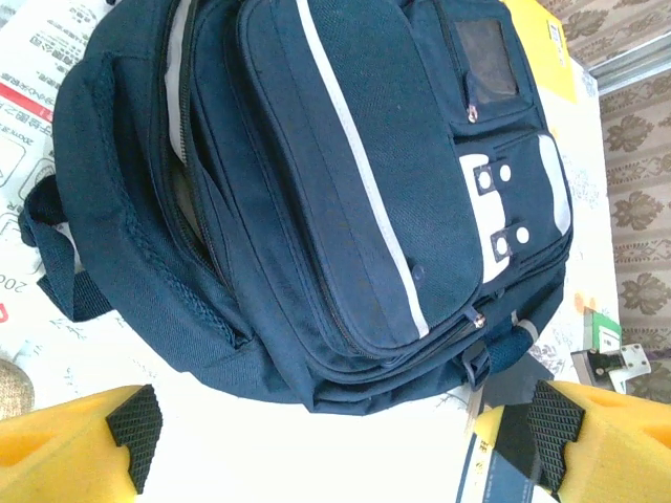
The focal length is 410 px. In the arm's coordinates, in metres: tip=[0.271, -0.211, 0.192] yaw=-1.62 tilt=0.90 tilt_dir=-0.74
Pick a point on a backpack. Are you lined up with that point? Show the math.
Backpack: pixel (310, 193)
Where the gripper would land, going straight down: (172, 366)
Offset right in the picture ~ 0.056 m
Offset up in the picture ~ 0.090 m
Picture right, in the arm's axes = (cos(yaw), sin(yaw)) = (cos(-1.62), sin(-1.62)) = (-0.049, -0.999)
Picture up, in the arm's axes = (-sin(yaw), cos(yaw)) = (0.999, -0.049)
Move = offset right * picture right + offset up * picture up = 0.056 * (-0.049, -0.999) + 0.090 * (0.999, -0.049) = (0.087, -0.060) m
Target = tip + move = (0.271, -0.211) + (0.087, -0.060) = (0.358, -0.271) m
Length of the move = sqrt(0.087**2 + (-0.060)**2) = 0.106 m
Lined up (within 0.02 m)? 0.106 >= 0.02, so no
